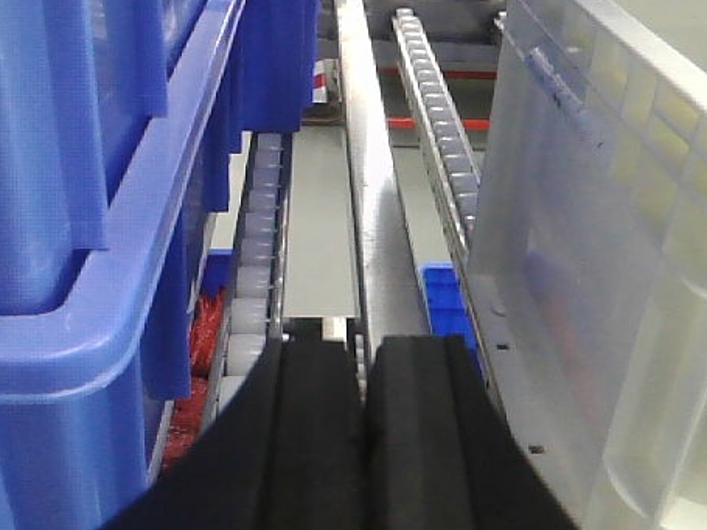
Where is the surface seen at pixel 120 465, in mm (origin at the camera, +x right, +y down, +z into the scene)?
(-77, 66, 263)

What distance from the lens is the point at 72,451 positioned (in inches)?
8.70

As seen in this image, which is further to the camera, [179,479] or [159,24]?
[159,24]

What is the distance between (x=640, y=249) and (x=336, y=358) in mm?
173

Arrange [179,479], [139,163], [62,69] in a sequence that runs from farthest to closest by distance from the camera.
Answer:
1. [139,163]
2. [62,69]
3. [179,479]

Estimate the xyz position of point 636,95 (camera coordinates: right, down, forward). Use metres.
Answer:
(0.092, -0.055, 0.245)

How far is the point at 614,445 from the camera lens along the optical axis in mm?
271

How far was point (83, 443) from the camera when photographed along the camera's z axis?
0.735 feet

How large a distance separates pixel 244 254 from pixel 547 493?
48.9 cm

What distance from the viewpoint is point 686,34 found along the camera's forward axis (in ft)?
1.37

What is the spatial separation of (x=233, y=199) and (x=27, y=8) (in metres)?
0.46

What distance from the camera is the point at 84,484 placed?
9.21 inches

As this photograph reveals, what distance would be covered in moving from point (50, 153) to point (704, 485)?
217mm

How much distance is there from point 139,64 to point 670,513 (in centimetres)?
23.8

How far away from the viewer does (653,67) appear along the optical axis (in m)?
0.23

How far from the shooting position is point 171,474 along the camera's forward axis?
83 millimetres

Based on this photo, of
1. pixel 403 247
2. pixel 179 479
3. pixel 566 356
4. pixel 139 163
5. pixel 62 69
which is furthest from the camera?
pixel 403 247

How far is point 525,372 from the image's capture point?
1.322 feet

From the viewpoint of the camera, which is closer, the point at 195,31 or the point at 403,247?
the point at 195,31

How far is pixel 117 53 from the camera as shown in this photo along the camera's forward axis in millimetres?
259

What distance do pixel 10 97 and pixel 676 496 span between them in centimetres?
22.6

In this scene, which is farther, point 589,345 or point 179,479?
point 589,345

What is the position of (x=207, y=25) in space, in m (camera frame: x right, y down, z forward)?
(-0.079, -0.130, 0.407)
